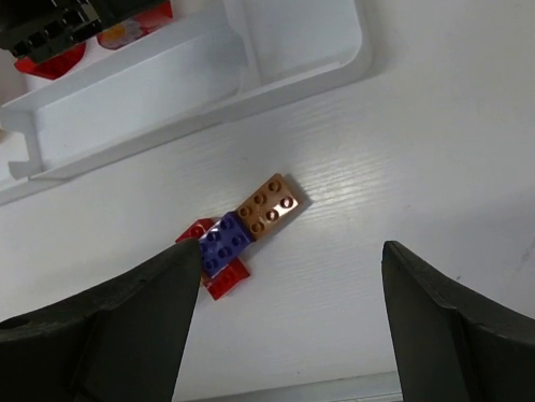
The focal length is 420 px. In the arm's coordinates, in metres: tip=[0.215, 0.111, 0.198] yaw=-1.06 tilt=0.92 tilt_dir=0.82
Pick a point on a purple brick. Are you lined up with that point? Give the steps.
Purple brick: pixel (226, 240)
Spot straight below the gripper: (389, 220)
Error right in the picture ≈ -0.123 m
Error up in the picture ≈ -0.017 m
Picture right, in the arm's axes = (cos(yaw), sin(yaw)) = (cos(-1.06), sin(-1.06)) = (0.489, -0.872)
Picture up, in the arm's axes = (-sin(yaw), cos(yaw)) = (0.872, 0.489)
Move = error right · picture right + error up · picture up = -0.123 · (0.489, -0.872) + (-0.017) · (0.872, 0.489) = (-0.075, 0.099) m
Target = tip + move = (0.215, 0.111) + (-0.075, 0.099) = (0.140, 0.210) m
Length of the move = √((-0.075)² + 0.099²) = 0.124 m
Lined up (within 0.02 m)? 0.124 ≥ 0.02, so no
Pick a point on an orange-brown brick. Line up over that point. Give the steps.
Orange-brown brick: pixel (273, 202)
Spot straight below the gripper: (389, 220)
Error right in the picture ≈ -0.087 m
Error up in the picture ≈ 0.013 m
Picture right, in the arm's axes = (cos(yaw), sin(yaw)) = (cos(-1.06), sin(-1.06)) = (0.489, -0.872)
Picture up, in the arm's axes = (-sin(yaw), cos(yaw)) = (0.872, 0.489)
Move = error right · picture right + error up · picture up = -0.087 · (0.489, -0.872) + 0.013 · (0.872, 0.489) = (-0.031, 0.082) m
Target = tip + move = (0.215, 0.111) + (-0.031, 0.082) = (0.184, 0.193) m
Length of the move = √((-0.031)² + 0.082²) = 0.088 m
Lined up before the move (within 0.02 m)? 0.088 ≥ 0.02, so no
